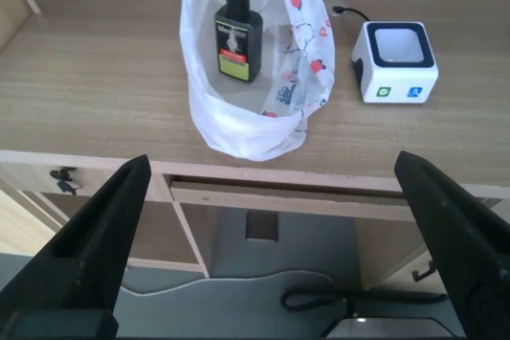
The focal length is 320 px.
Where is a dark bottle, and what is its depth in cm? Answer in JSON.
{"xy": [238, 22], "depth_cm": 41.3}
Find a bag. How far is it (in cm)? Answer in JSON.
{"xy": [249, 116], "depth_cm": 33.4}
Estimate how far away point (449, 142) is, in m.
0.43
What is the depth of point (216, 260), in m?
1.06
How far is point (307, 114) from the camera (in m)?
0.37
